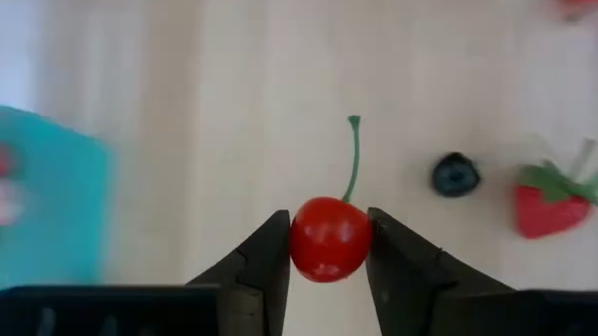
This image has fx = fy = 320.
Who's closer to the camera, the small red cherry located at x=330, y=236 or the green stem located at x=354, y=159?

I'd say the small red cherry.

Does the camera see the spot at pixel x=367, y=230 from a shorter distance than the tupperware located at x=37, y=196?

yes

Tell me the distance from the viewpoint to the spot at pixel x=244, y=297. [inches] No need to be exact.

I'd estimate 2 in.

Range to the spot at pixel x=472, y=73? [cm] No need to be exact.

It's roughly 18 cm from the lens.

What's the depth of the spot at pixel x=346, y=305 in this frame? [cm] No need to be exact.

Depth: 19 cm.

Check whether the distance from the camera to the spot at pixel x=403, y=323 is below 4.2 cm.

no

